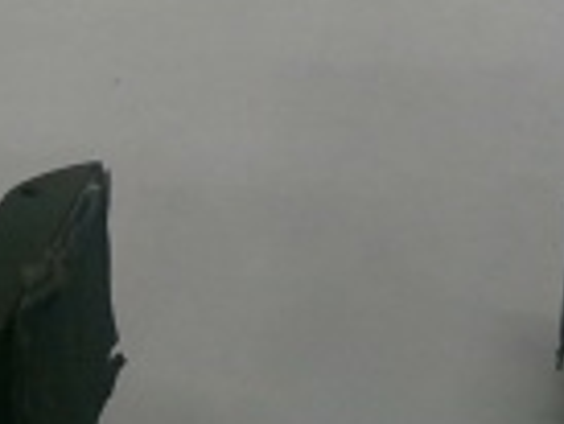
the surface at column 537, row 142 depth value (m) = 0.141
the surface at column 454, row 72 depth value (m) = 0.152
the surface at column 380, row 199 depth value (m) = 0.142
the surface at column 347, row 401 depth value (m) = 0.126
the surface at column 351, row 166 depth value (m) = 0.146
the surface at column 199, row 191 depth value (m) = 0.151
